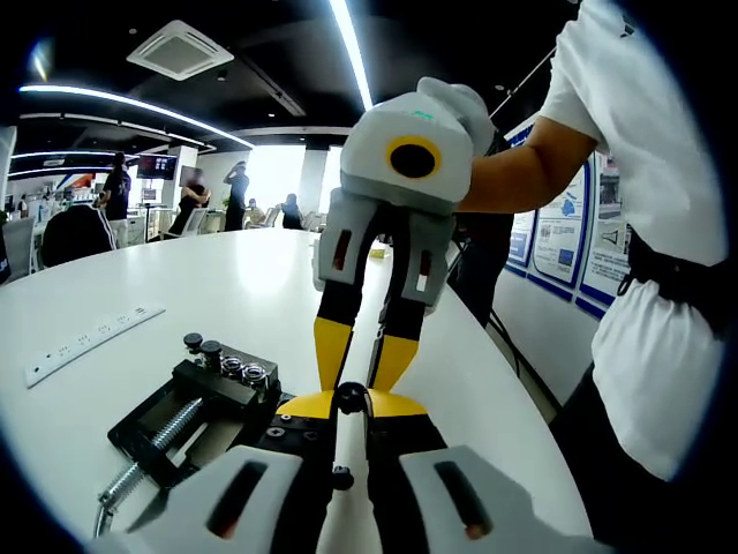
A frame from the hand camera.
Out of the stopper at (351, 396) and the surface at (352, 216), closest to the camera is the stopper at (351, 396).
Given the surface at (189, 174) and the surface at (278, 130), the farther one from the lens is the surface at (278, 130).
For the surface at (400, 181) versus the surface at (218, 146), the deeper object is the surface at (218, 146).
